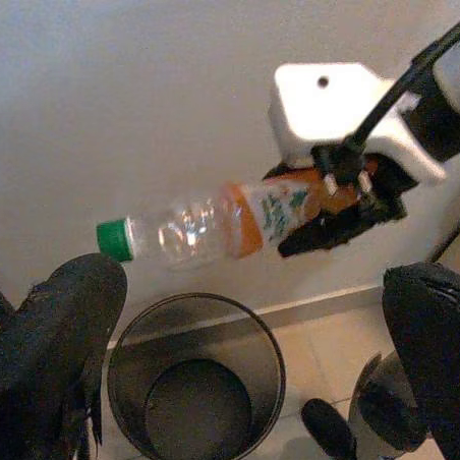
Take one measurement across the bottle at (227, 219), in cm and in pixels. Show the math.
True span ≈ 4.6 cm
Endpoints: (218, 189), (240, 258)
Apparent span = √((240 − 218)² + (258 − 189)²) = 72 px
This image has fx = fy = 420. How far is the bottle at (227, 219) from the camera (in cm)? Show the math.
Distance from the camera = focal length × true span / apparent span = 420 × 4.6 / 72 = 26.8 cm
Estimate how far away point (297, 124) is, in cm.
18.0
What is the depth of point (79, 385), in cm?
7.5
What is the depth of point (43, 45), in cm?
34.4
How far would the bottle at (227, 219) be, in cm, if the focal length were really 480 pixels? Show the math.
Distance from the camera = focal length × true span / apparent span = 480 × 4.6 / 72 = 30.7 cm
